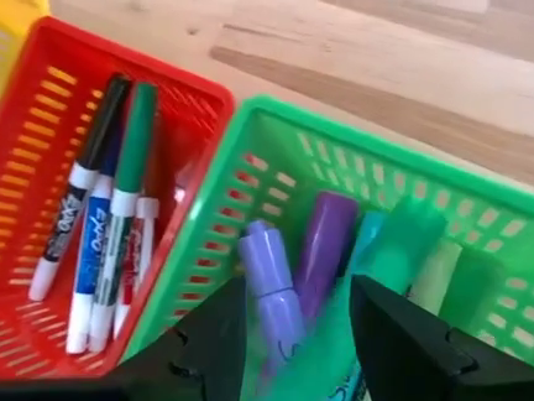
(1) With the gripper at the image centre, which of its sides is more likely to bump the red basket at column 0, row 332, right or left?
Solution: left
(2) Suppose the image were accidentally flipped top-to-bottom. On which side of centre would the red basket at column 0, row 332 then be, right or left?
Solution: left
